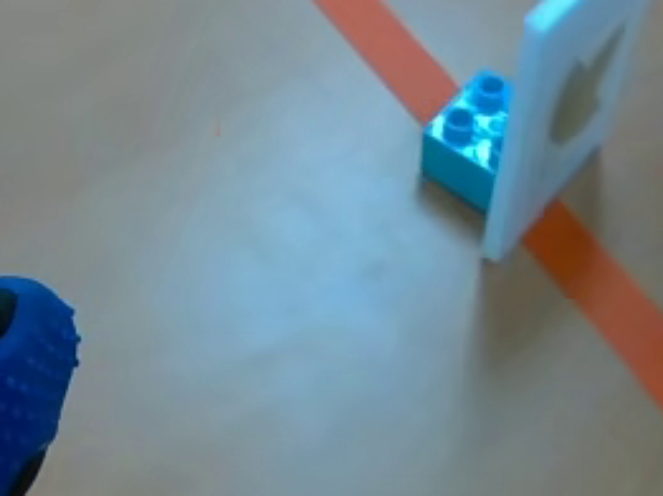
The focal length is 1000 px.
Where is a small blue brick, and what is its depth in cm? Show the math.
Position in the image: (464, 142)
Edge pixels: (451, 191), (476, 75)
Size in the image = sqrt((476 - 451)^2 + (191 - 75)^2) = 119 px
Real size: about 3.6 cm
Depth = focal length * real size / size in the image = 1000 * 3.6 / 119 = 30.3 cm
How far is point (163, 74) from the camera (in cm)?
31.5
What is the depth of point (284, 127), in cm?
30.9
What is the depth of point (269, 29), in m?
0.327
